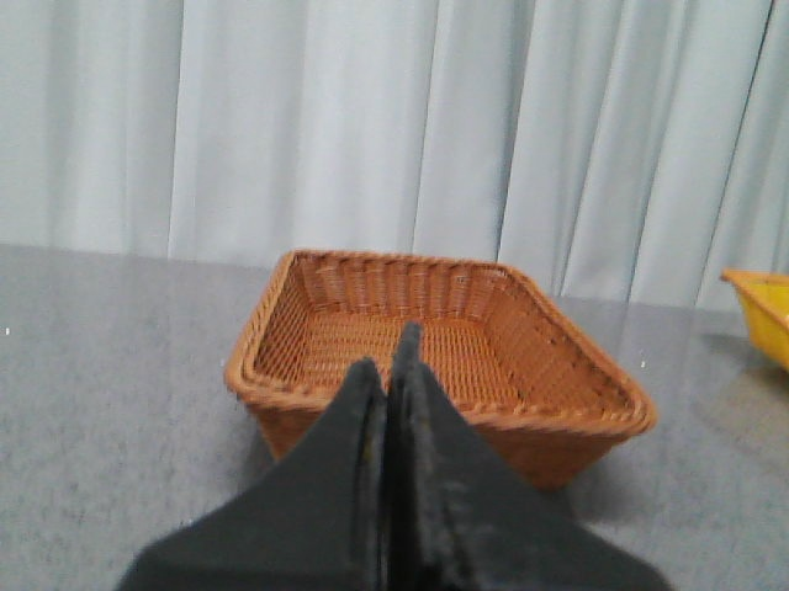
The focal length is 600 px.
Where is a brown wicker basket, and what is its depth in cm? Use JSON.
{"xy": [527, 378], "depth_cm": 47.3}
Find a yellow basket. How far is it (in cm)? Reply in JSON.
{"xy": [766, 319], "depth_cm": 58.7}
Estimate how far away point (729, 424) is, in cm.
48.6
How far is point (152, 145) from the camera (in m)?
0.753
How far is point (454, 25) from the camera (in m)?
0.732
